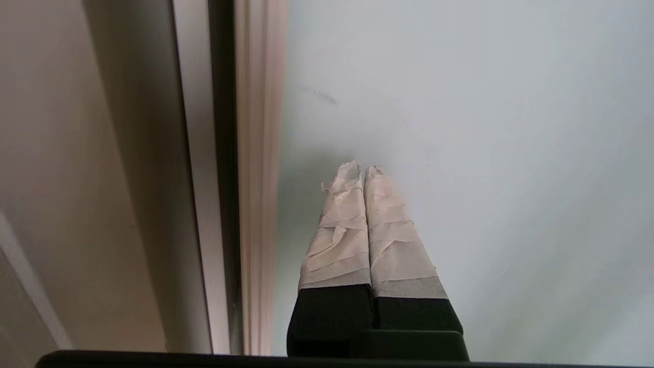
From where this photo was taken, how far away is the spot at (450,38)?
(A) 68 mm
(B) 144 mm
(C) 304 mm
(B)
